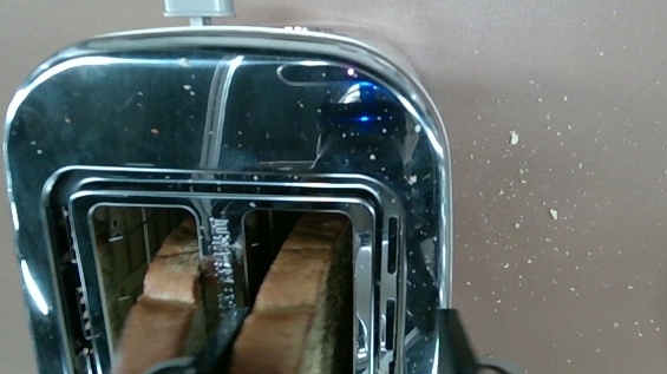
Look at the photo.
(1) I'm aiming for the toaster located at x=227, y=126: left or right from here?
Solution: Left
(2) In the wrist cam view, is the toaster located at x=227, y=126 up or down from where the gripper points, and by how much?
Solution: Up 73 mm
